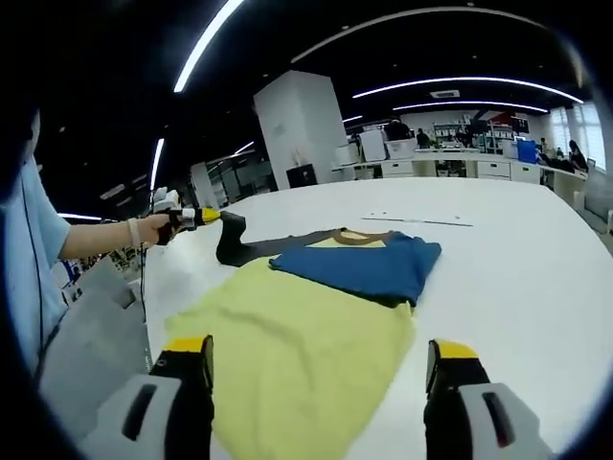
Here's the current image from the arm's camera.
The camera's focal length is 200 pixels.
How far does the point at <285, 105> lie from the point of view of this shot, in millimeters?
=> 2510 millimeters
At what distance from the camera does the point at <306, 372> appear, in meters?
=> 0.166 meters
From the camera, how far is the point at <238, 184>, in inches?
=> 197.0 inches
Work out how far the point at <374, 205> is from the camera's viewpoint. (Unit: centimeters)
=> 60.1 centimeters
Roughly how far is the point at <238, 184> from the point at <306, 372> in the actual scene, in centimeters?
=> 556.3 centimeters
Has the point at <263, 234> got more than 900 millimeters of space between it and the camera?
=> no
